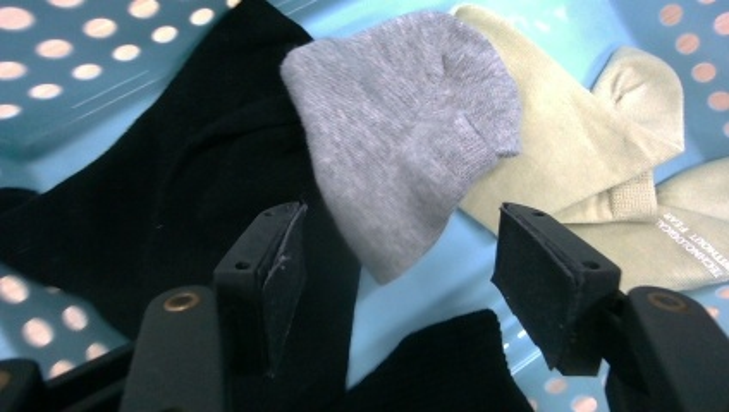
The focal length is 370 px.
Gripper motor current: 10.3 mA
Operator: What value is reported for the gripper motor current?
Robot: The reported gripper motor current is 10.3 mA.
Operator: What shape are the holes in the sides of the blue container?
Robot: The holes are round.
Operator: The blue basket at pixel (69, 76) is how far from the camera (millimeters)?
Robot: About 128 millimetres.
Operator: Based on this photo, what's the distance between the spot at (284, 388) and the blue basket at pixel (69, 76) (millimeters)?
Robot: About 139 millimetres.
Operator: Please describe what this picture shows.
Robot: The picture shows a black gripper above a blue perforated basket that holds grey, beige and black fabric items, including socks.
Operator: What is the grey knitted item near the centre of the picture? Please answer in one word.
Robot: Sock
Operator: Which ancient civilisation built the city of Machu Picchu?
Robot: The Inca civilisation
